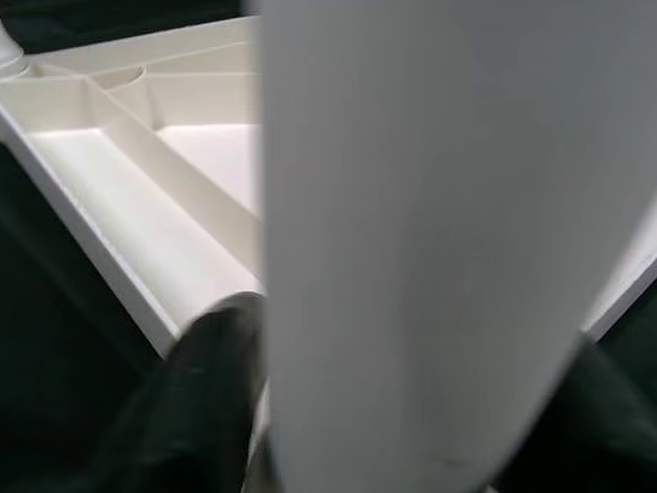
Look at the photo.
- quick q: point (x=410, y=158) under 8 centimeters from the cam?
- yes
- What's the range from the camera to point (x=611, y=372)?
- Approximately 6.2 centimeters.
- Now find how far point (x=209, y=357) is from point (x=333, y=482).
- That's roughly 2.3 centimeters.
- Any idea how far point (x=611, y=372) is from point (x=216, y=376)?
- About 5.1 centimeters.
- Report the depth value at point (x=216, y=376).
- Roughly 6.5 centimeters from the viewpoint.
